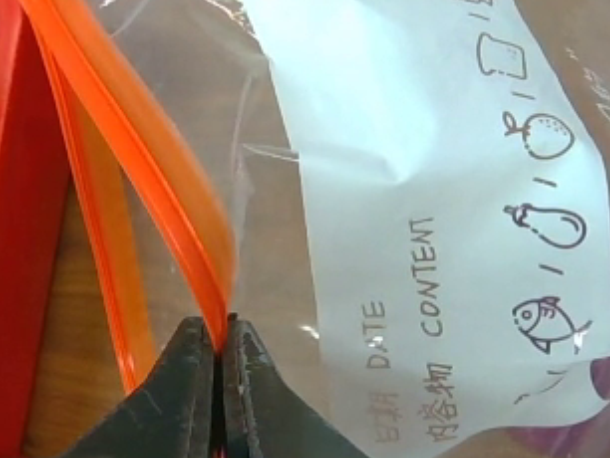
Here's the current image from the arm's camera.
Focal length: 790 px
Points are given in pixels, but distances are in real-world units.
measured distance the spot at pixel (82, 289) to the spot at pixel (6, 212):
7.3 centimeters.
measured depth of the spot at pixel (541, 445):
30.8 centimeters.
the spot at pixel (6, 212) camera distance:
32.8 centimeters.
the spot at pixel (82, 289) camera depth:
38.9 centimeters.
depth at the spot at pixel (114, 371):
38.4 centimeters.
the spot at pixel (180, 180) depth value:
12.9 centimeters.
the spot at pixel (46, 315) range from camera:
39.6 centimeters.
